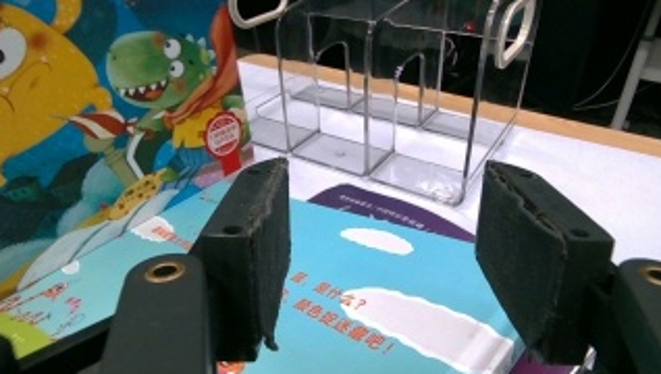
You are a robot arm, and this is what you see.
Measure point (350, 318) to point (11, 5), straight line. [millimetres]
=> roughly 204 millimetres
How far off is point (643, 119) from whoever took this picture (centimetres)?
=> roughly 182.9 centimetres
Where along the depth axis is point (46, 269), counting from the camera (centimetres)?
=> roughly 25.6 centimetres
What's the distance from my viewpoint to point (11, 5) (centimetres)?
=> roughly 20.7 centimetres
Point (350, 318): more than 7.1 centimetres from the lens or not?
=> yes
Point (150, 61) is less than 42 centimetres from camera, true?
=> yes
